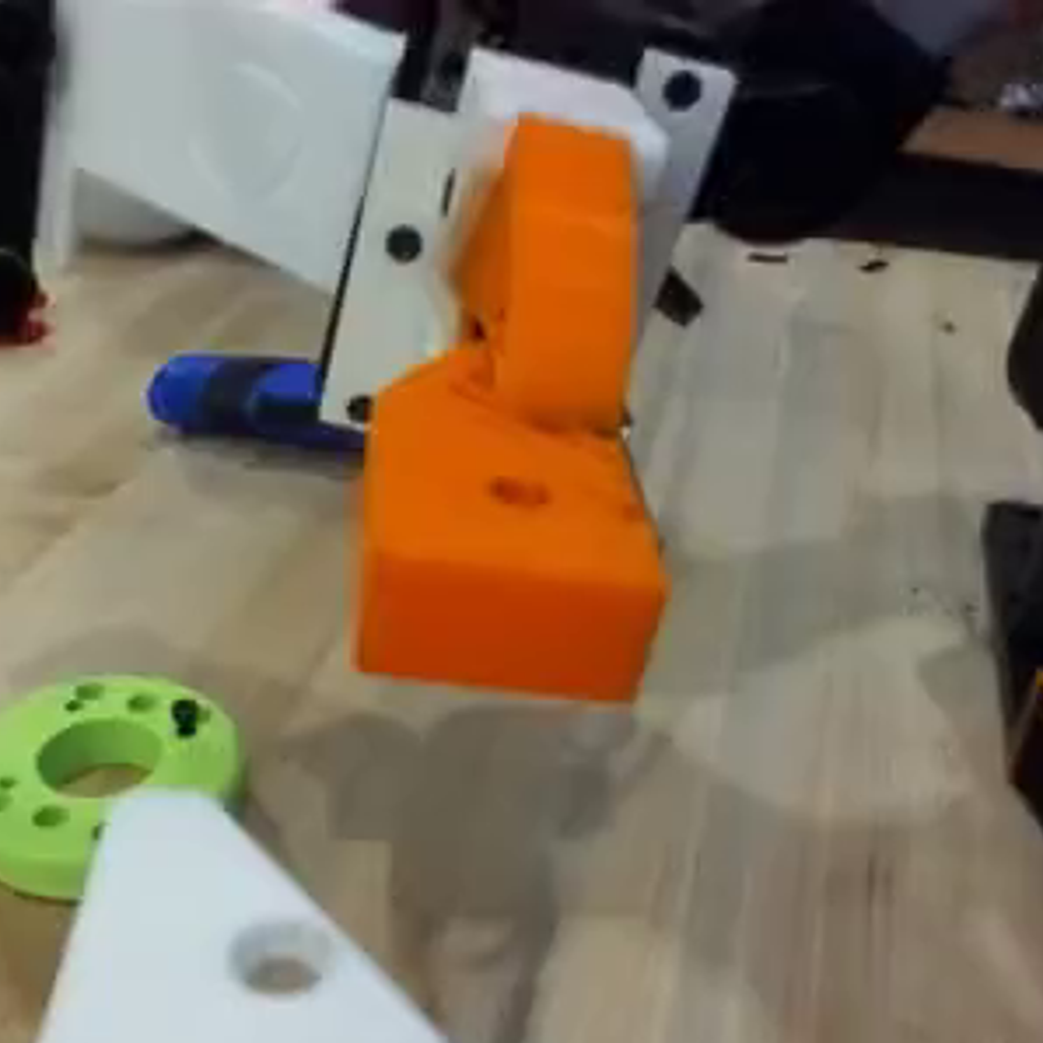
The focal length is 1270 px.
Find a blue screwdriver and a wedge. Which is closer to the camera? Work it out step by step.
Blue screwdriver: pixel (246, 397), depth ~ 59.9 cm
Wedge: pixel (512, 526), depth ~ 16.1 cm
Compare the depths: 16.1 < 59.9
Answer: wedge
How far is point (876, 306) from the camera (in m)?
0.81
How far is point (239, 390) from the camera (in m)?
0.60
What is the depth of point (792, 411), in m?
0.67
